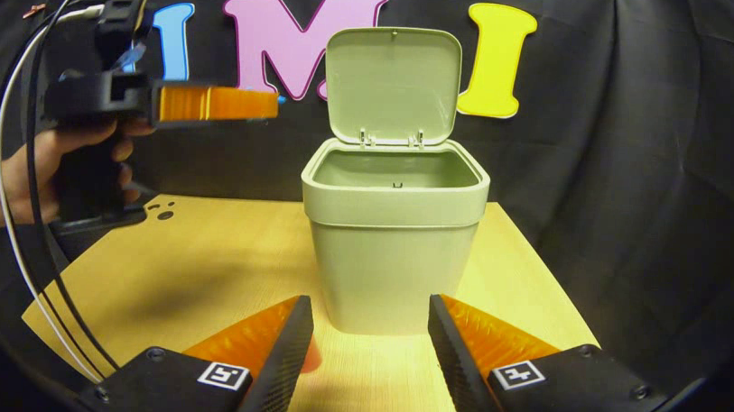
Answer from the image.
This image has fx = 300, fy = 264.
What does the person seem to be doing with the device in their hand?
Operating a hand-held gripper near a bin
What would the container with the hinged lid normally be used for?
Holding rubbish
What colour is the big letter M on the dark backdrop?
The letter M is pinkish purple.
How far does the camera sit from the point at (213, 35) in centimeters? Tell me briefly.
That's 46.0 cm.
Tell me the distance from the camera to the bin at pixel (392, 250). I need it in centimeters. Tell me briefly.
30.3 cm from the camera.
